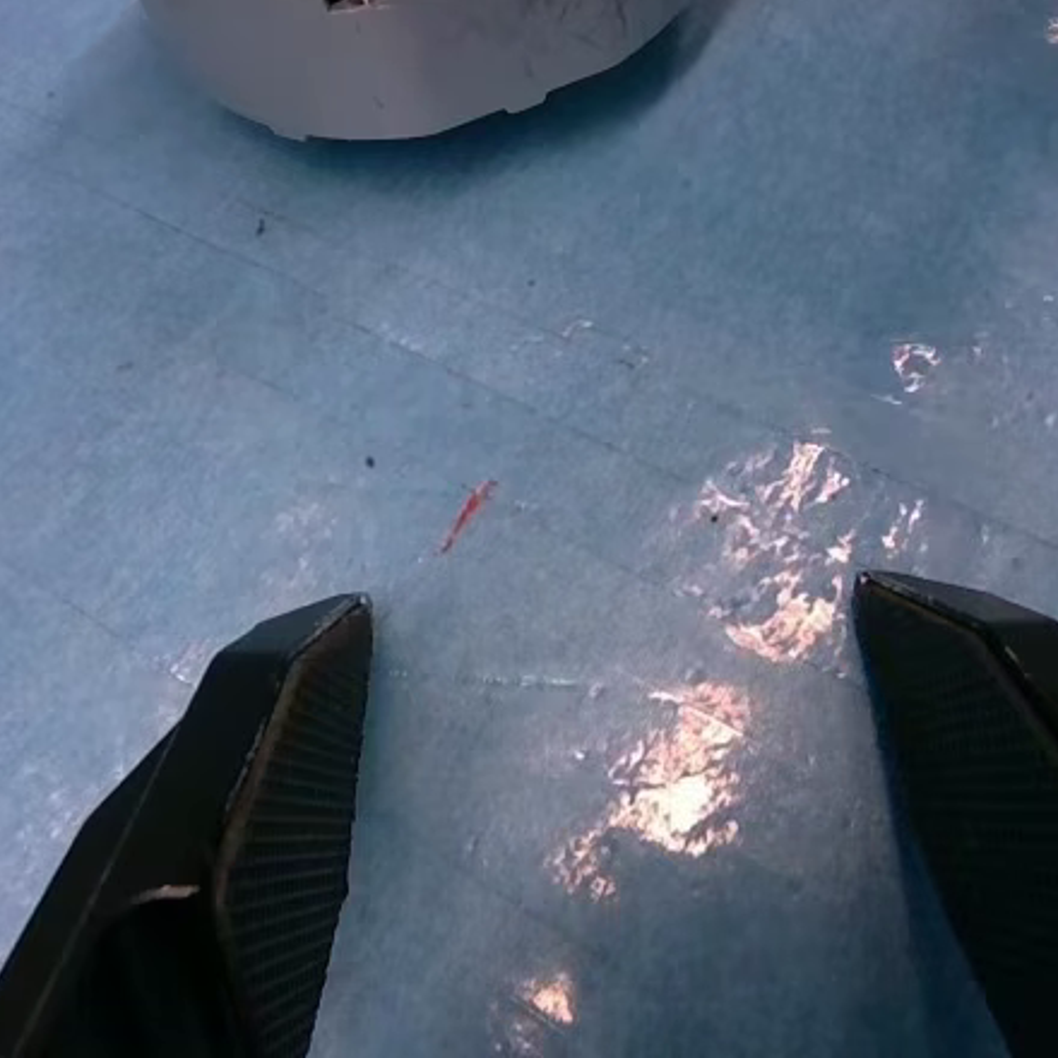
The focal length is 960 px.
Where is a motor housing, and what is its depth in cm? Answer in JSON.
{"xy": [405, 22], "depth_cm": 11.6}
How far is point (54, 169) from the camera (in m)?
0.15
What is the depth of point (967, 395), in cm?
11.2
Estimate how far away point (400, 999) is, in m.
0.09
